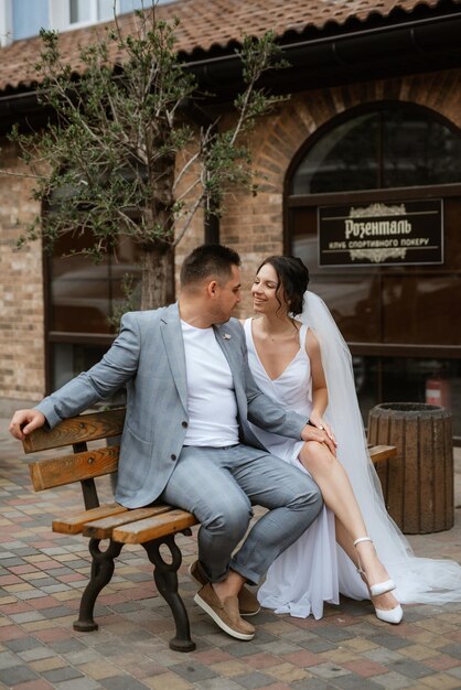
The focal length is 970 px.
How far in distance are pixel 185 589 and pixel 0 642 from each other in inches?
39.2

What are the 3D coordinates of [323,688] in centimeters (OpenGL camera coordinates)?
(33, -122, -343)

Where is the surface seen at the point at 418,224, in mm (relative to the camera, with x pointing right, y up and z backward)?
(1546, 993, -7965)

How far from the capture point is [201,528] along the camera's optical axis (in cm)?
388

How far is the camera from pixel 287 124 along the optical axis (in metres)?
8.59

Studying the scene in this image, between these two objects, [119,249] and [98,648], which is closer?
[98,648]

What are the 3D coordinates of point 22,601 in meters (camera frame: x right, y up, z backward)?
(-0.95, -1.17, -4.41)

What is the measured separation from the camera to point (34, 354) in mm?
11016

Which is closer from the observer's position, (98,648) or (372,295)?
(98,648)

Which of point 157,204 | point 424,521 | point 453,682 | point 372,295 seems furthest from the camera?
point 372,295

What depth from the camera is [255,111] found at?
6664 millimetres

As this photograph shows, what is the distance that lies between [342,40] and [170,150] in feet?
6.92

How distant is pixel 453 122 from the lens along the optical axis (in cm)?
770

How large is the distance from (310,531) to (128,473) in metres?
0.85

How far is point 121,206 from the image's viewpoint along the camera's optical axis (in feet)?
20.6

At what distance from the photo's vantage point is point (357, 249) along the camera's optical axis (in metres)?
8.37

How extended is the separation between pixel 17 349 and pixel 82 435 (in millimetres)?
7257

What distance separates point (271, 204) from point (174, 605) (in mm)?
5473

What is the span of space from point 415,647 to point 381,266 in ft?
15.9

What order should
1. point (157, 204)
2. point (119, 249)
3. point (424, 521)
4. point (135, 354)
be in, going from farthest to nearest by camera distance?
point (119, 249) → point (157, 204) → point (424, 521) → point (135, 354)

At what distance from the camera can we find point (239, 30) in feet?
28.2

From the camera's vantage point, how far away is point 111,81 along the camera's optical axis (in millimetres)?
6867
